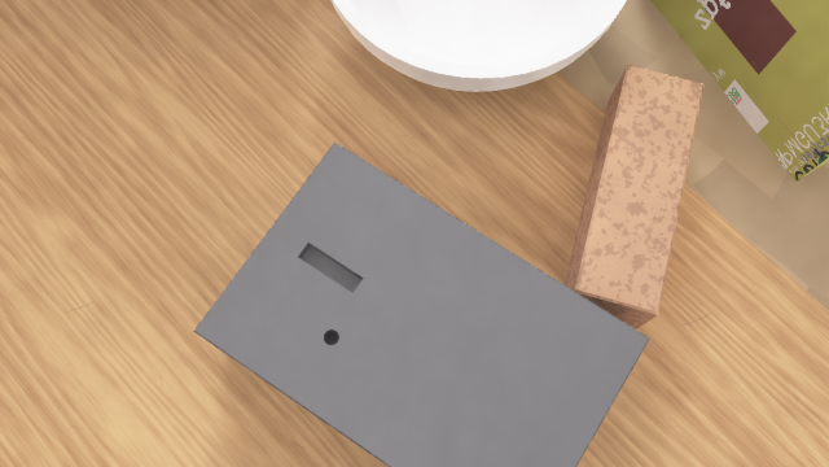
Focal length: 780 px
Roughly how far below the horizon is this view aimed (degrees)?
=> 73°
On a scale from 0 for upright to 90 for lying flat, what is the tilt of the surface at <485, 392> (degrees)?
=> 90°
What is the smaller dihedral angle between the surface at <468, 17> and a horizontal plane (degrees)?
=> 0°
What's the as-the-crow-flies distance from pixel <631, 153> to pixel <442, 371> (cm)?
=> 10.7 centimeters
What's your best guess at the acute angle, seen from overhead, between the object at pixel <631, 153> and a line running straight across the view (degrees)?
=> 74°
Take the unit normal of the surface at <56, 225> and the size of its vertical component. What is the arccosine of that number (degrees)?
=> 0°
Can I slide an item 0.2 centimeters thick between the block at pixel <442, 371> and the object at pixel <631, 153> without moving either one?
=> yes
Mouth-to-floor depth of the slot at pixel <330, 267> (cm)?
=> 0.5 centimeters
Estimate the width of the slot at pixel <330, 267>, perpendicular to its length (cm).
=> 0.6 centimeters
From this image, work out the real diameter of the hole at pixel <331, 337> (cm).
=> 0.5 centimeters
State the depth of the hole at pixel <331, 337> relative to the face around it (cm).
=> 1.0 centimeters
